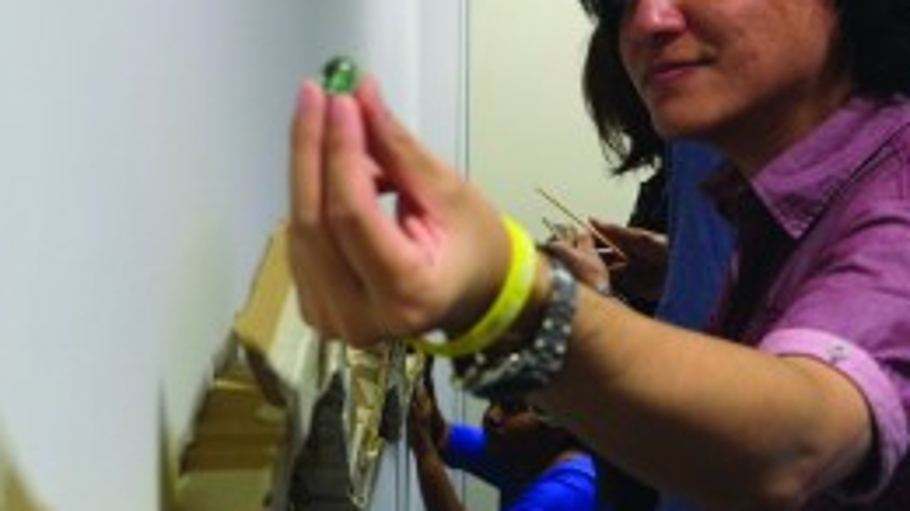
Question: From the camera, how far is the yellow wristband at x=498, y=306?
Answer: 90 cm.

Question: For this image, determine the depth of the spot at pixel x=467, y=15.
Answer: 349 cm.

Question: Let me know whether the spot at pixel x=607, y=390 is farther from the camera than 69 cm. Yes or no?
Answer: Yes.

Question: If I drew a straight line from the yellow wristband at x=498, y=306 to the spot at pixel x=607, y=390, how long would it be?
Answer: 10 cm.

Question: please estimate depth for the spot at pixel x=547, y=33
Answer: 345 cm.

Question: Tell me the distance from the viewpoint to the spot at pixel x=537, y=26.
Answer: 346 cm.

